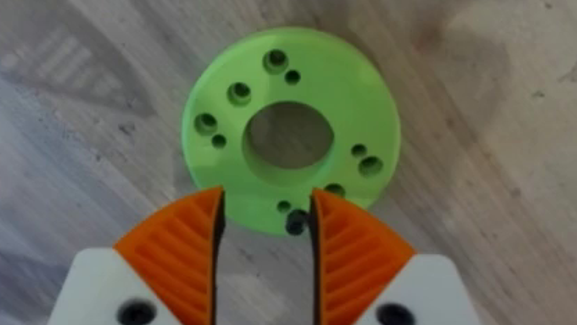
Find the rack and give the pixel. rack not visible
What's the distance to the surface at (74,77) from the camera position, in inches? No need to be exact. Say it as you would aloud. eight inches
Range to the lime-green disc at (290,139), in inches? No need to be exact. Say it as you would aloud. nine inches
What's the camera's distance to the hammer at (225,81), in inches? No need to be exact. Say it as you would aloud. not found
